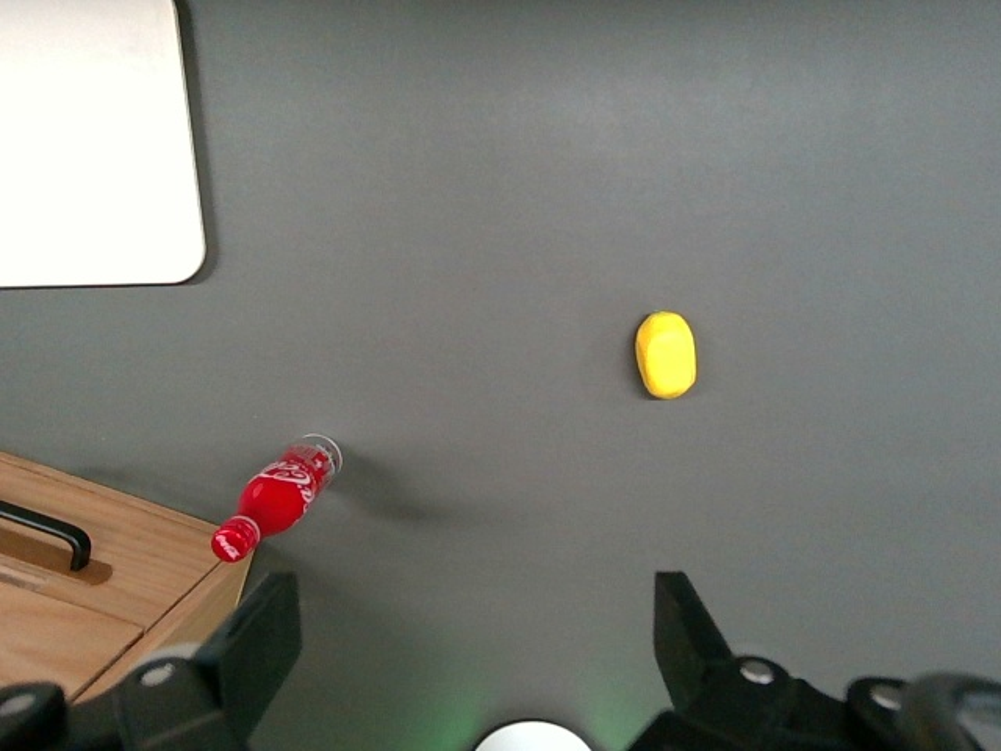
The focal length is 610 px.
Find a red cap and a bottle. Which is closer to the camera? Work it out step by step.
Red cap: pixel (238, 535), depth: about 43.5 cm
Bottle: pixel (279, 493), depth: about 49.3 cm
Depths: 43.5 < 49.3
Closer to the camera: red cap
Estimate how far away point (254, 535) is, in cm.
44.7
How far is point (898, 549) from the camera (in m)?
0.630
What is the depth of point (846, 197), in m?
0.557
